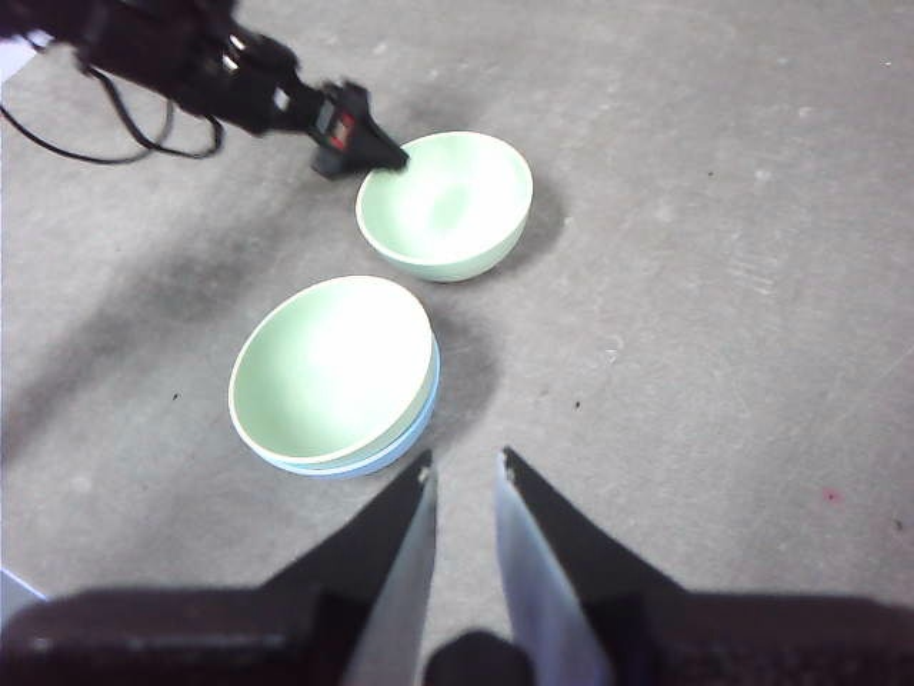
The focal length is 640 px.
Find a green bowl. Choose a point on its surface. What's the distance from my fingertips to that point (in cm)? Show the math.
Where the fingertips would meet: pixel (467, 465), depth ~ 13.4 cm
Green bowl: pixel (446, 217), depth ~ 54.2 cm
Forward = object depth - fingertip depth = 54.2 - 13.4 = 40.8 cm
Right of the fingertips ~ -1.8 cm
Down from the fingertips ~ -13.0 cm
Straight-line distance = sqrt(forward**2 + right**2 + down**2) = sqrt(40.8**2 + (-1.8)**2 + (-13.0)**2) = 42.9 cm
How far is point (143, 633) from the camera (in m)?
0.05
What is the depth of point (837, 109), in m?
0.55
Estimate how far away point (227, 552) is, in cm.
42.0
